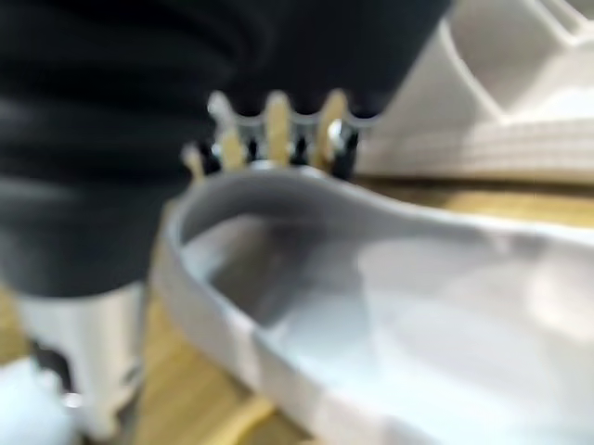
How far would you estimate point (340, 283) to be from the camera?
0.454ft

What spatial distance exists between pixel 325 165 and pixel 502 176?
0.094m

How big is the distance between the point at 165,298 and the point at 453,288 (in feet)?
0.383

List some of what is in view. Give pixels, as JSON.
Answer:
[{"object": "pale grey slipper", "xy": [390, 314]}]

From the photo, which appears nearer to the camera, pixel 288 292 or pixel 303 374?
pixel 303 374

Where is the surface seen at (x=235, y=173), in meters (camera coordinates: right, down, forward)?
(-0.020, -0.027, 0.124)

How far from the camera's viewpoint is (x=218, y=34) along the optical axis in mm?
50

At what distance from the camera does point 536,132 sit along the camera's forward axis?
0.139m

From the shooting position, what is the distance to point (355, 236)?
0.142 metres

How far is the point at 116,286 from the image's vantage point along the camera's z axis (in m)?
0.064

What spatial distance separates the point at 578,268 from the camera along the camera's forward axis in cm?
10.5

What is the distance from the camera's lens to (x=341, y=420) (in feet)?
0.258

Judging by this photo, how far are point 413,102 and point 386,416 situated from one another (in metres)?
0.170

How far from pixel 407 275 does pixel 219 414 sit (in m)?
0.101

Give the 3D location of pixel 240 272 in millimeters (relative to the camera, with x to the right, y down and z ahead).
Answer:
(-20, 17, 140)

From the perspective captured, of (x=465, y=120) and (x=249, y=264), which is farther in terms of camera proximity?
(x=465, y=120)

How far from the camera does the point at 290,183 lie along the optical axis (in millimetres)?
132
